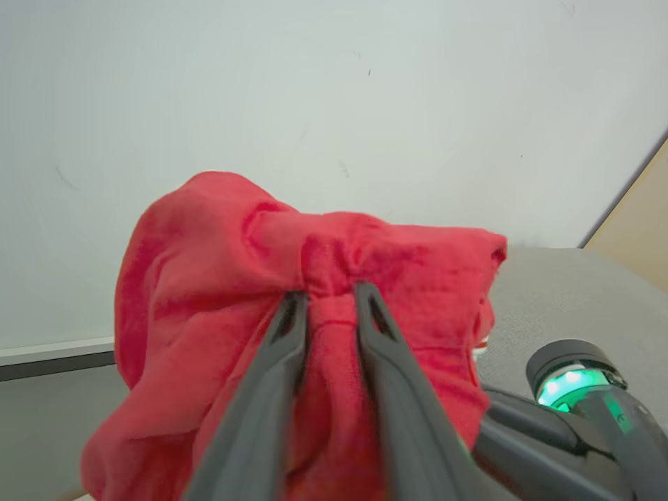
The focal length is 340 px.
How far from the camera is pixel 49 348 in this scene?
53.4 cm

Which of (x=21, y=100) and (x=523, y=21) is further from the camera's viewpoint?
(x=523, y=21)

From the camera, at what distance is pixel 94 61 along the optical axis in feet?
1.249

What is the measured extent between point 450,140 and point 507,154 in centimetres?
23.5

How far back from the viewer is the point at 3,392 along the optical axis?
0.525m

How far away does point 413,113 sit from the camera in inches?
26.27

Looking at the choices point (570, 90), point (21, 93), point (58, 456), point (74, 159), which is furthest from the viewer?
point (570, 90)

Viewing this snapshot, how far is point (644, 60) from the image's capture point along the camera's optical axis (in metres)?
0.942

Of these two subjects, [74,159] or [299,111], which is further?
[299,111]

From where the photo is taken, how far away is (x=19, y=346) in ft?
1.673

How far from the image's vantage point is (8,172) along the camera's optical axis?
38.8cm

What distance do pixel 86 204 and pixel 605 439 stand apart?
0.571 meters

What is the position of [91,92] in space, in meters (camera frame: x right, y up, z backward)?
(-0.288, 0.189, -0.393)

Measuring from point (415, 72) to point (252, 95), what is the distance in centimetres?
30.6

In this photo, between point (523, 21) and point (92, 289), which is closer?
point (92, 289)

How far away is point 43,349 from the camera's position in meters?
0.528

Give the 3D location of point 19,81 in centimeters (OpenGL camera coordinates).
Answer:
(-34.4, 18.6, -35.2)

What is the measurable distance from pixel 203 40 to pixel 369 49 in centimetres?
25.9

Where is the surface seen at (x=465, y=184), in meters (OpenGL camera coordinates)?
(0.332, 0.167, -0.874)

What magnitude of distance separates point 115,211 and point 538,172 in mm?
1085

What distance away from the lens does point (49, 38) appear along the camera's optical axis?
348 millimetres

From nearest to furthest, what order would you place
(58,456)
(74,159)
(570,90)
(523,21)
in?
(74,159), (58,456), (523,21), (570,90)

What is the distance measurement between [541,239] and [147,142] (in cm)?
136.2
